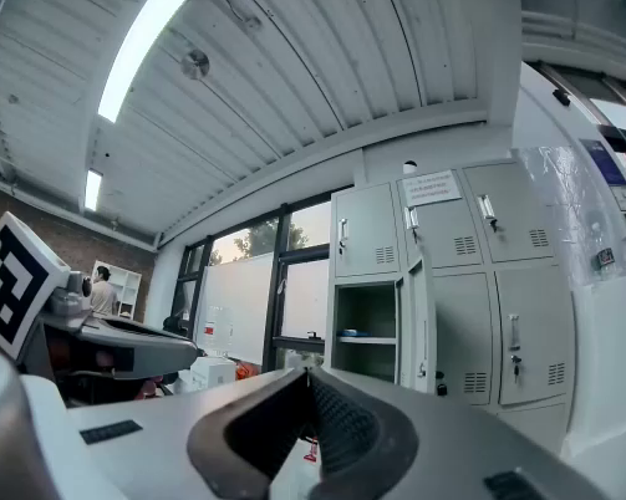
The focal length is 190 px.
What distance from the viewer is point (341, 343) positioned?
0.743 m

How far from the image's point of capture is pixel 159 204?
267.7 cm

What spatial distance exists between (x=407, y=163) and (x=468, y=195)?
331 mm

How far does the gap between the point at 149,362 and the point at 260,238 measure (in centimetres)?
233.5

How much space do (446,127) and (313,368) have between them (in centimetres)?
199.4

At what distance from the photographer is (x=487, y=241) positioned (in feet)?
1.685

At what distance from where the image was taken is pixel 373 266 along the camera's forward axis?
69.7 cm

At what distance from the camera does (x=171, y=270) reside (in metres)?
3.200

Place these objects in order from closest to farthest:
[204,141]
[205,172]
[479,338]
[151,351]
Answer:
1. [151,351]
2. [479,338]
3. [204,141]
4. [205,172]

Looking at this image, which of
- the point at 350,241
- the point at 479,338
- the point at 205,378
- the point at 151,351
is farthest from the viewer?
the point at 205,378

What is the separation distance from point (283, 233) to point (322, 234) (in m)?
0.459

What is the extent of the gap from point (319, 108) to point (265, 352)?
225.6 cm

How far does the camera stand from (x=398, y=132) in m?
1.415

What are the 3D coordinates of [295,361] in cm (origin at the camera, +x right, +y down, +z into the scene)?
(-16.4, 103.0, 156.3)

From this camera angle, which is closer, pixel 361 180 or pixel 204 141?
pixel 361 180

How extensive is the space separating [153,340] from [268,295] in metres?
1.878

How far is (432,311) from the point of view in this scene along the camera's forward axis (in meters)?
0.353

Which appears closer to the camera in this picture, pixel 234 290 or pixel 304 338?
pixel 304 338

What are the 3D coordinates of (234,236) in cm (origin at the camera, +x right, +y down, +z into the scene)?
(-117.7, -21.0, 272.1)

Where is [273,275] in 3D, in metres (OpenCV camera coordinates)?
(-0.403, 0.255, 1.863)

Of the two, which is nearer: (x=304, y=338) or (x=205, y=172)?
(x=304, y=338)

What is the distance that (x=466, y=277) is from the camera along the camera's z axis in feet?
1.687

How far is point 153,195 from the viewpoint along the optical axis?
2466 mm
